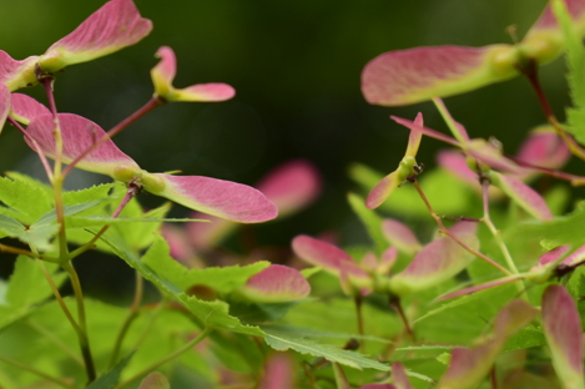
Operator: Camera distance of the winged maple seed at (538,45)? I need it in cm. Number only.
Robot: 11.1
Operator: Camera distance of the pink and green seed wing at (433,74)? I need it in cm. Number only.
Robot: 11.1
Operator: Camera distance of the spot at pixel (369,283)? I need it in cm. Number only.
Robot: 15.2
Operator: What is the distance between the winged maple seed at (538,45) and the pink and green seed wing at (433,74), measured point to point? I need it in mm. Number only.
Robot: 11
